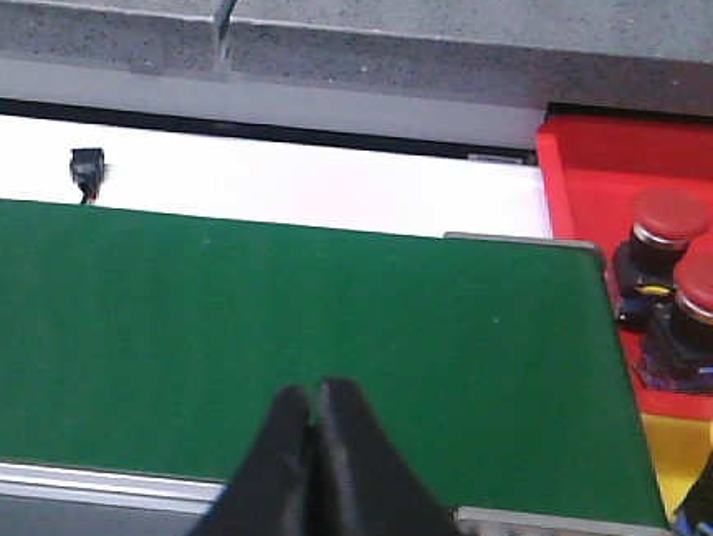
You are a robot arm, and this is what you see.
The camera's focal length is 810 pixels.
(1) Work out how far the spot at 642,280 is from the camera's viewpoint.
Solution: Looks like 0.438 m.
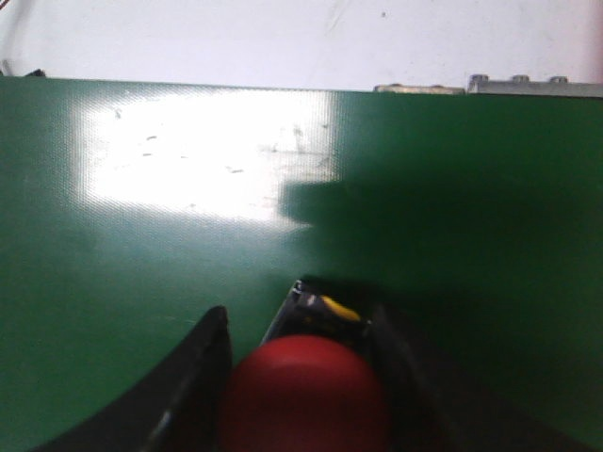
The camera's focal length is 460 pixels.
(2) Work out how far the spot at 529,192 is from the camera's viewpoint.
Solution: Looks like 0.167 m.
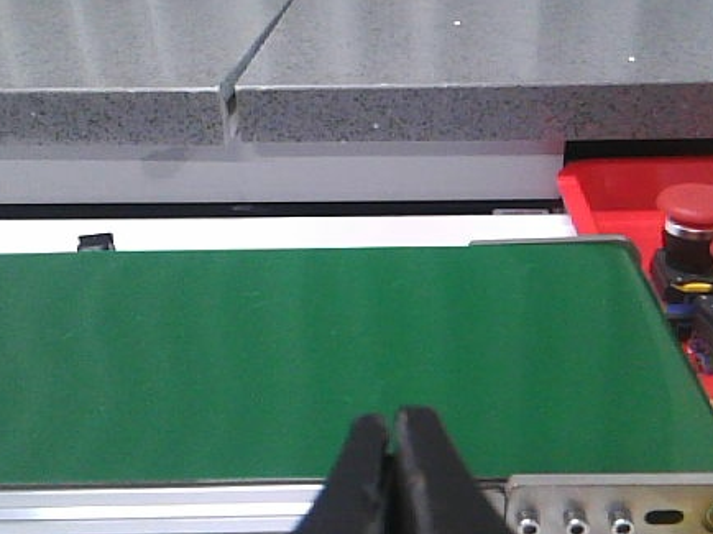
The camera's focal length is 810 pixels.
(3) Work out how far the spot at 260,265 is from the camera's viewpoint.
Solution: Looks like 0.371 m.
